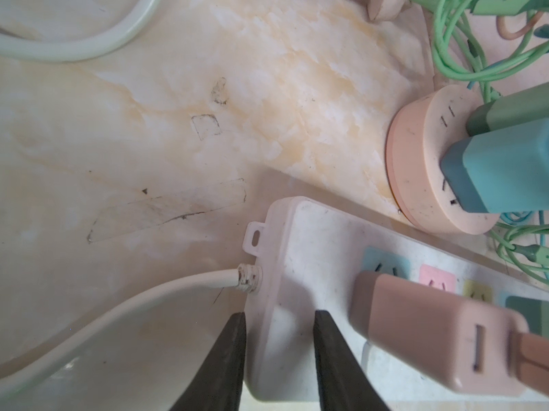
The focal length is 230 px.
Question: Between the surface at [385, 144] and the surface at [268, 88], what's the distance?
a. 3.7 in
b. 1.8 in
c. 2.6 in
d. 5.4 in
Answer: a

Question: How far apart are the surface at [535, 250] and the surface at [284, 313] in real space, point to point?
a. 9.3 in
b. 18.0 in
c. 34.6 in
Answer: a

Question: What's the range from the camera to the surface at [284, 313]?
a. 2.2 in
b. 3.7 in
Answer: b

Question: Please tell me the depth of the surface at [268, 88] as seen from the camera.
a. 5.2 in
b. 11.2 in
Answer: a

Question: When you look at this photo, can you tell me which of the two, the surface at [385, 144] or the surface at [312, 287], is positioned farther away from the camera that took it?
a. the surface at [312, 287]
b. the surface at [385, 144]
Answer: b

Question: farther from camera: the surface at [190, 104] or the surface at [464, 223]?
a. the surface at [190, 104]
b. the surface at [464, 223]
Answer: b

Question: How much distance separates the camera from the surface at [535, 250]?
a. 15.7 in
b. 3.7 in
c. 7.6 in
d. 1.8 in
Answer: c

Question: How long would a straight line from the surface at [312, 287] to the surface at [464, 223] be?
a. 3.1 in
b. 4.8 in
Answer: b

